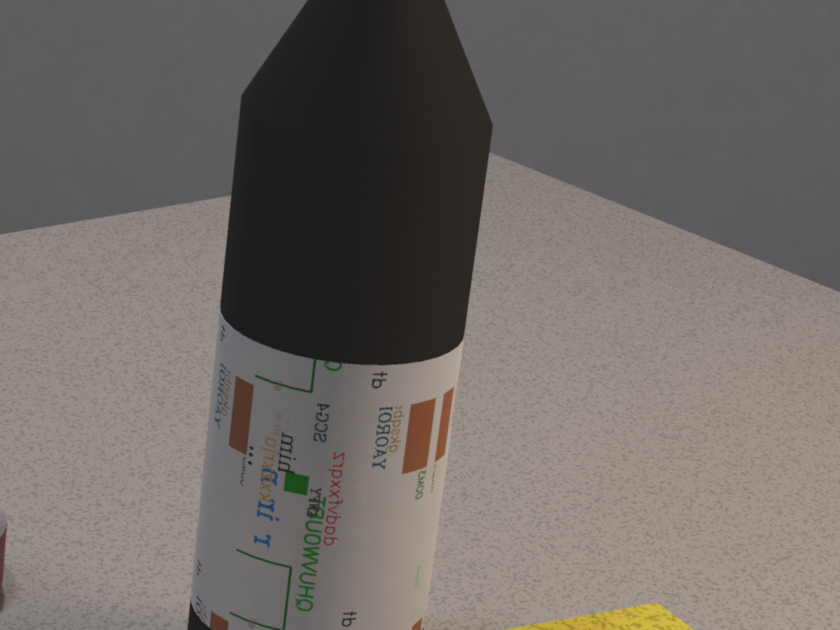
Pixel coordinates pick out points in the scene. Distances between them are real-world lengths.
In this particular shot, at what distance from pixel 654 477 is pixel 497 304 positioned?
229 mm

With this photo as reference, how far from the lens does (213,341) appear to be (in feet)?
4.21

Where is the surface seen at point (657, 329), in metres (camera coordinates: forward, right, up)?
(1.382, 0.132, -0.008)

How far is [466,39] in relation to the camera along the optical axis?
3407mm

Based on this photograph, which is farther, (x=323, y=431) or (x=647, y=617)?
(x=647, y=617)

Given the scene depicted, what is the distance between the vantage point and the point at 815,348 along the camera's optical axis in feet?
4.54

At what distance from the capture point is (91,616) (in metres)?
0.99

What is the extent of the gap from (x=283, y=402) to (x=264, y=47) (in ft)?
8.46

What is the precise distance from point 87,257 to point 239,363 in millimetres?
527

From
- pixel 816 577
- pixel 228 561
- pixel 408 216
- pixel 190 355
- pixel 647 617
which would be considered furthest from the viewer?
pixel 190 355

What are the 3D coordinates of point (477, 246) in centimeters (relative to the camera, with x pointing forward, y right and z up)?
(147.9, 3.4, 4.0)

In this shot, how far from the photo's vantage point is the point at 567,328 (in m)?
1.37

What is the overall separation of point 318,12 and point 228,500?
177mm

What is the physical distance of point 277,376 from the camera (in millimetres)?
858

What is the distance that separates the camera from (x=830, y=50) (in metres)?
3.43

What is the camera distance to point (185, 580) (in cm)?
102.6

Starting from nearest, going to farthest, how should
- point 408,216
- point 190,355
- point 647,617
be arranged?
point 408,216 → point 647,617 → point 190,355

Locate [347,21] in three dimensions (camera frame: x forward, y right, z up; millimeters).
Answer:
(832, -24, 98)

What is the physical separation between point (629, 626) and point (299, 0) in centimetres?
248.9

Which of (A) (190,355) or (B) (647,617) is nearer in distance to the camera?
(B) (647,617)

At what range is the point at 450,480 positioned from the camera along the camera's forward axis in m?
1.15

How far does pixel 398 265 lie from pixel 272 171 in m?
0.05

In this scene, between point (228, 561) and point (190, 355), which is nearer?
point (228, 561)
